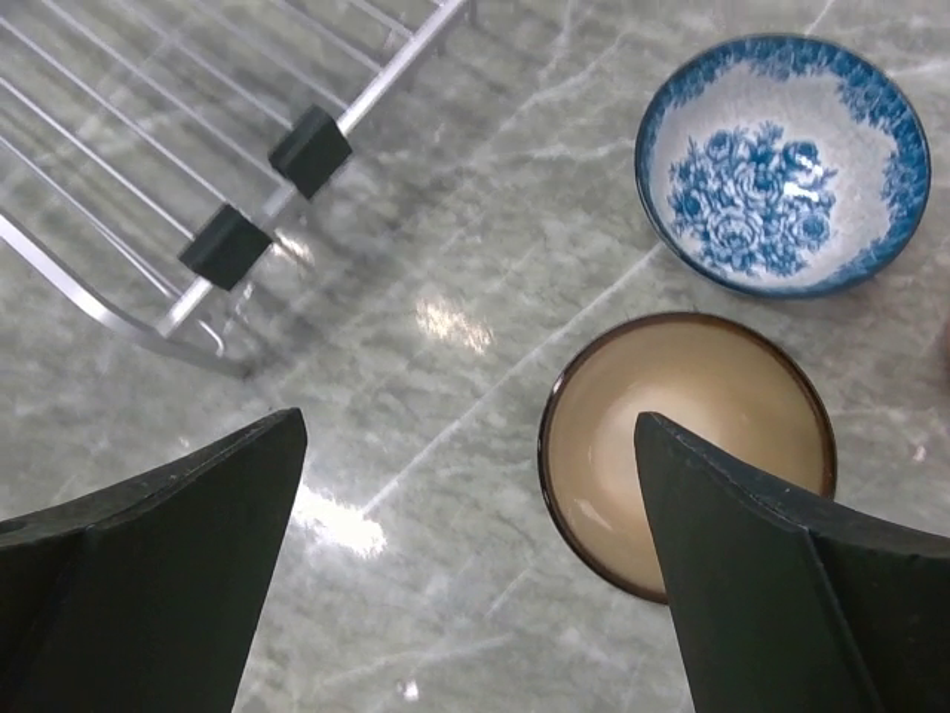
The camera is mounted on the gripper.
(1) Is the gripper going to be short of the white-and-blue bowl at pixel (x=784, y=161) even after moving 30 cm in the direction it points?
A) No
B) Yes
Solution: A) No
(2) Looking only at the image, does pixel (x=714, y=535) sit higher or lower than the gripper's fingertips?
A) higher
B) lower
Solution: B) lower
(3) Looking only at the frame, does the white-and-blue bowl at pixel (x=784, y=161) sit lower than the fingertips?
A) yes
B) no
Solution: B) no
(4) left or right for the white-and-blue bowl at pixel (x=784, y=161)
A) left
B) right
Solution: B) right
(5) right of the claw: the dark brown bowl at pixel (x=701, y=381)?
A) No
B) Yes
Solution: B) Yes
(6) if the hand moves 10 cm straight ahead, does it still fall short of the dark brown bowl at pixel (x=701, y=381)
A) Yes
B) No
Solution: B) No
